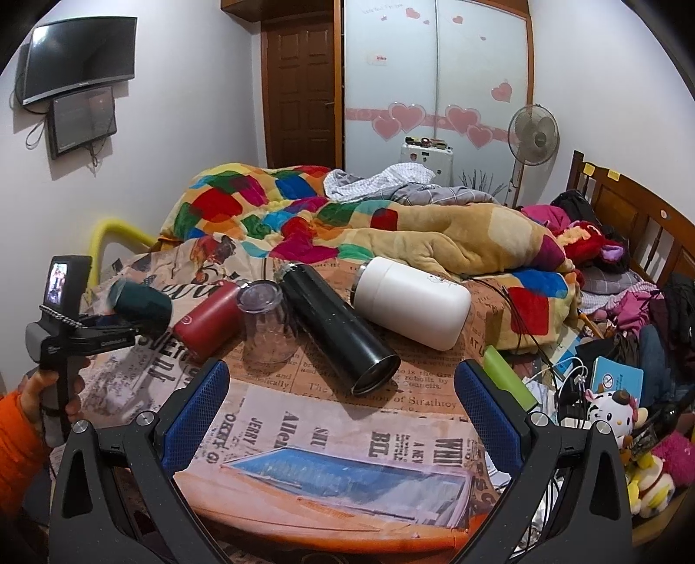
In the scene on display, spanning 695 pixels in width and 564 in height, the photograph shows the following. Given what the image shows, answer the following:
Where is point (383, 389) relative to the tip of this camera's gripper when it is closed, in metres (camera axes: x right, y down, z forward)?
(0.048, 0.078, 0.151)

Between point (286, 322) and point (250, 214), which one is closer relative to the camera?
point (286, 322)

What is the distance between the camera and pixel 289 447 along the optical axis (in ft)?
0.760

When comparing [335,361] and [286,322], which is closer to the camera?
[335,361]

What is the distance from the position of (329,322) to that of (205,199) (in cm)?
70.8

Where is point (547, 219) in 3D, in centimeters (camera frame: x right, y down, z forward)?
(96.2, -31.2, 93.3)

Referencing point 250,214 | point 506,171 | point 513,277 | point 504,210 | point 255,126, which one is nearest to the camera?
point 513,277

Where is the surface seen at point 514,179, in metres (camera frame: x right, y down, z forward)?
(1.229, -0.754, 1.475)

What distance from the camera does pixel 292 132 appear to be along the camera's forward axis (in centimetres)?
244.0

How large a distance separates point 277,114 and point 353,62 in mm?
1140

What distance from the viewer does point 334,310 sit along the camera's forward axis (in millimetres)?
295

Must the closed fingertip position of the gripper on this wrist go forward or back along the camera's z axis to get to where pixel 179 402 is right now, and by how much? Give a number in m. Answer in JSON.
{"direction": "back", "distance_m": 0.053}

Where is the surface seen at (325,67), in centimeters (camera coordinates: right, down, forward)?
(-12.7, -212.7, 195.6)

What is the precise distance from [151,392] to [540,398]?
0.662 metres

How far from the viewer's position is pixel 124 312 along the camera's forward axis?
0.242m

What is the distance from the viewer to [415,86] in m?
1.520

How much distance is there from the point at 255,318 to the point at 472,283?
0.471m

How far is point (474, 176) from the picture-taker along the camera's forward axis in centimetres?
180.8

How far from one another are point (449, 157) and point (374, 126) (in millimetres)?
651

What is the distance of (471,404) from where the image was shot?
95 mm

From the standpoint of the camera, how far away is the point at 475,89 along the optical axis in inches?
55.17

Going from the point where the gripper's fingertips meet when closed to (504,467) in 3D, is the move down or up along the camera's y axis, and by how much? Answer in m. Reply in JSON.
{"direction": "down", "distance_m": 0.024}

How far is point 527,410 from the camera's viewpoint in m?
0.337

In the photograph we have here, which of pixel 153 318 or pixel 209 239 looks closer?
pixel 153 318

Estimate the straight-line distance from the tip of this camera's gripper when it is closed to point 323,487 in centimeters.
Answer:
16.6

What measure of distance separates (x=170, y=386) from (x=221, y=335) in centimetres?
10.3

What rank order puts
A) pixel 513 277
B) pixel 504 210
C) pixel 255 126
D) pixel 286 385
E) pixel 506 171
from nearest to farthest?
pixel 286 385 < pixel 513 277 < pixel 504 210 < pixel 506 171 < pixel 255 126
